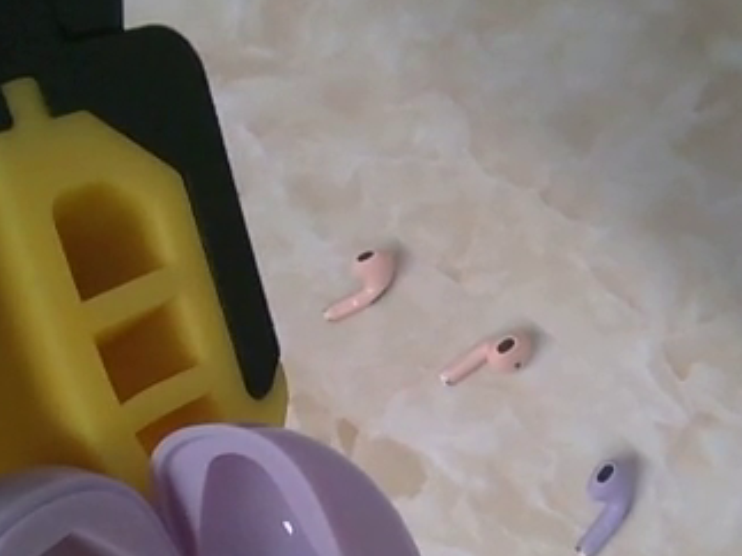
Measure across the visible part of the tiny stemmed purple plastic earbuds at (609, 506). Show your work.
Real size ≈ 3.0 cm
Edge pixels: (602, 548), (619, 456)
Apparent size = √((619 - 602)² + (548 - 456)²) = 94 px
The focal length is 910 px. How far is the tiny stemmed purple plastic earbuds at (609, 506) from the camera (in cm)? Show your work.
Depth = focal length · real size / apparent size = 910 · 3.0 / 94 = 29.0 cm
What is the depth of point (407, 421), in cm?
31.8
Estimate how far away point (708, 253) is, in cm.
31.0
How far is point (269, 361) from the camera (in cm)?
10.0
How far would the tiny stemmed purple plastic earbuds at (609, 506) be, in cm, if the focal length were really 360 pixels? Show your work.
Depth = focal length · real size / apparent size = 360 · 3.0 / 94 = 11.5 cm
